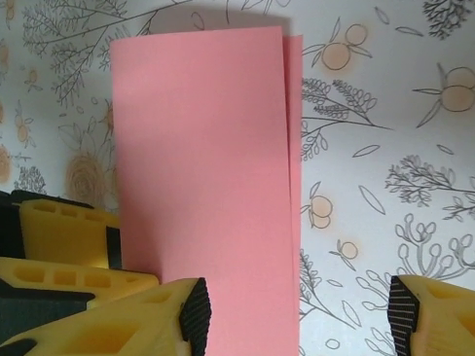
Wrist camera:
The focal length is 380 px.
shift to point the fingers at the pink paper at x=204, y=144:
left by 4.0 centimeters, then up by 0.3 centimeters
